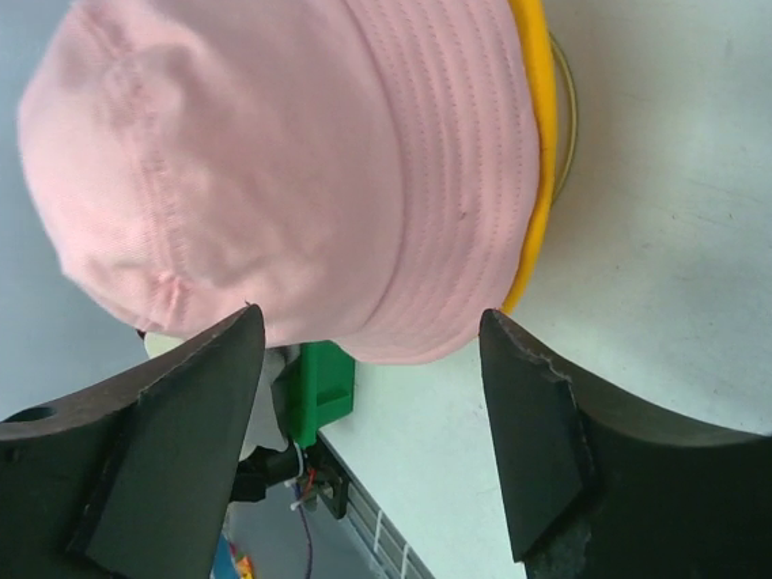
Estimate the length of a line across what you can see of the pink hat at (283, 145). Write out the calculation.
Actual span: about 19.8 cm
Endpoints: (19, 145), (555, 145)
Span in pixels = 555 - 19 = 536 px
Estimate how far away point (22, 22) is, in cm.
59.2
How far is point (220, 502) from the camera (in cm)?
11.3
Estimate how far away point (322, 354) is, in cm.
49.5
